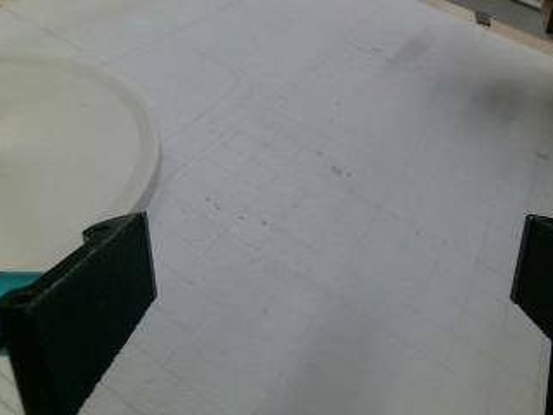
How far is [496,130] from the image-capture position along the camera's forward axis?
33.6 cm

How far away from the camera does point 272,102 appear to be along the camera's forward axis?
12.34 inches

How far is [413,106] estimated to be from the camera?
1.122ft

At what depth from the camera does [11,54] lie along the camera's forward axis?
28.9 centimetres

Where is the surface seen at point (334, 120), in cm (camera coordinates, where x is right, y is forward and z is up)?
(4.9, 31.1, 7.3)

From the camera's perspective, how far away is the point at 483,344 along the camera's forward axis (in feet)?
0.66

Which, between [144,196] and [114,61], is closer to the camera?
[144,196]

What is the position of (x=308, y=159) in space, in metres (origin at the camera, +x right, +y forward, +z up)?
(0.024, 0.276, 0.035)

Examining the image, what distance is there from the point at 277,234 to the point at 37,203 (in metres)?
0.13

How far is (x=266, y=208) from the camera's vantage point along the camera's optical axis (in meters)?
0.24

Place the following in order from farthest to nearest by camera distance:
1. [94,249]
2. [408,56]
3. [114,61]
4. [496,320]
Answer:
[408,56] > [114,61] > [496,320] > [94,249]

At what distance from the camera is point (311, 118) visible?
0.31 m

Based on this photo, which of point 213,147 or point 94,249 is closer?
point 94,249

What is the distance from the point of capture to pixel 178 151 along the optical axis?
262 millimetres

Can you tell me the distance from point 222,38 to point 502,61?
0.33 m

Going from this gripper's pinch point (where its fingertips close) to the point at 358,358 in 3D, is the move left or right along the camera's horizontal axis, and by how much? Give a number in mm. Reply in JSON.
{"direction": "right", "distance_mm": 26}

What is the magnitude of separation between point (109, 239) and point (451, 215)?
0.24 meters

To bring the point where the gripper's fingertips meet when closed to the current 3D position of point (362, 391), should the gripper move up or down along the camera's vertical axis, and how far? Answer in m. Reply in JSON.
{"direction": "down", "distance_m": 0.081}

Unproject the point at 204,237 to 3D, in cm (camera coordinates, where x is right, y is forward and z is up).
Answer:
(-4.1, 22.1, -1.8)

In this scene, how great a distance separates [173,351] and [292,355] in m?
0.06

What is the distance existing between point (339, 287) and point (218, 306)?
68mm

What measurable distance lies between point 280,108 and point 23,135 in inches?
7.06

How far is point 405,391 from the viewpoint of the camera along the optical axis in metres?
0.18

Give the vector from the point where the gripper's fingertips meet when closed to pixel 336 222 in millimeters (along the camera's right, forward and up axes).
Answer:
(23, 129, -2)

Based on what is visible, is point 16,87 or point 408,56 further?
point 408,56

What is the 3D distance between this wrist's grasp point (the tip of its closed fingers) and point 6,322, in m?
0.08

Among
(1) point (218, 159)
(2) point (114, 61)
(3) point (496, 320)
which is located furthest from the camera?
(2) point (114, 61)
